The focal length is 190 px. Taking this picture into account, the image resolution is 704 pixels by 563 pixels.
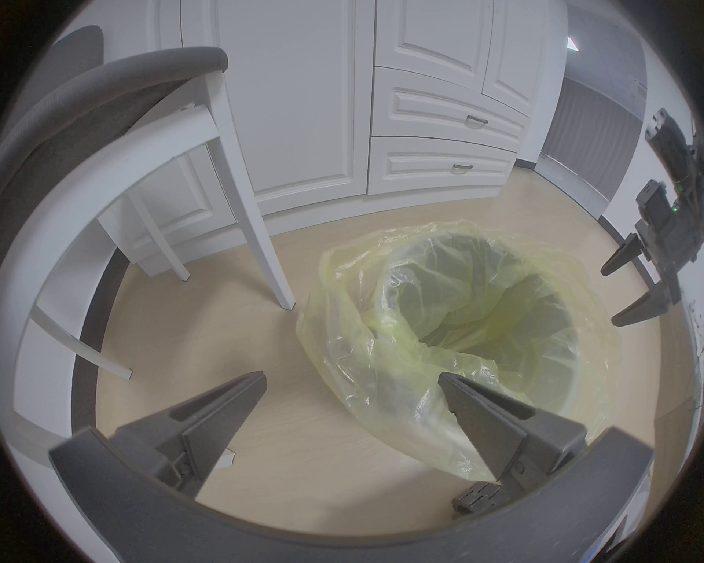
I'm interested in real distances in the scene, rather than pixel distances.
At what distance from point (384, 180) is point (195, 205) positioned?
552 millimetres

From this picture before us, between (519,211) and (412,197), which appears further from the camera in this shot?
(519,211)

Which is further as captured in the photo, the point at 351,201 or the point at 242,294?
the point at 351,201

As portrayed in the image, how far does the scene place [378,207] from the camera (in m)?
0.642

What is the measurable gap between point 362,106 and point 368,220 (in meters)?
0.346

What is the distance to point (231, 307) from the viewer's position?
16.34 inches

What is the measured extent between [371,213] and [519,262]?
1.762 feet

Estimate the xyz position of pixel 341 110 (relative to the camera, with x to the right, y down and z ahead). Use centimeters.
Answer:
(-2.3, -40.9, 35.6)

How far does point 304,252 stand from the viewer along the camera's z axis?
1.745ft

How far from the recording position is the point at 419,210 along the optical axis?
67.8 cm

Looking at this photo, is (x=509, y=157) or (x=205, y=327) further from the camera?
(x=509, y=157)

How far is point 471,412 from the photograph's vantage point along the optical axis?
61mm

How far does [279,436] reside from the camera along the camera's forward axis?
0.848 feet

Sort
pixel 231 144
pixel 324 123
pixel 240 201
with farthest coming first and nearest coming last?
pixel 324 123 > pixel 240 201 > pixel 231 144

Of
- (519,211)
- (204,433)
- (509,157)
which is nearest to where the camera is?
(204,433)

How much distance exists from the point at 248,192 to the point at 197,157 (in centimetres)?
29.9

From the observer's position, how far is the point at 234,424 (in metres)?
0.060

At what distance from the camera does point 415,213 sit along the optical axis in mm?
666

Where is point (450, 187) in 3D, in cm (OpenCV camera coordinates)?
(40.4, -38.6, 67.0)

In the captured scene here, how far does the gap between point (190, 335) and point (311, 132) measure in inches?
22.36

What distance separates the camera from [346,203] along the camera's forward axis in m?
0.587

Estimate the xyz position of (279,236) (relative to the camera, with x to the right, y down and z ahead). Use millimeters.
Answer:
(-230, -146, 578)

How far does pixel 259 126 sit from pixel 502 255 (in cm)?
51.6
